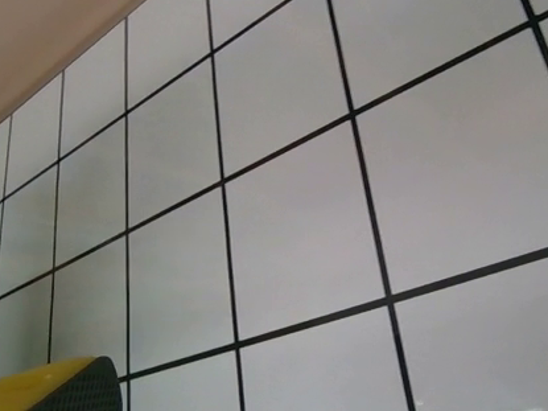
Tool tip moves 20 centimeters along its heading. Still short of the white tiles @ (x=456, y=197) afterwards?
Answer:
No
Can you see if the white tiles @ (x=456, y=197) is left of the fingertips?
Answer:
No
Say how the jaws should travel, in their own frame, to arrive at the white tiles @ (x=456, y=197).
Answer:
Right 4.5 centimeters / down 3.5 centimeters / forward 14.0 centimeters
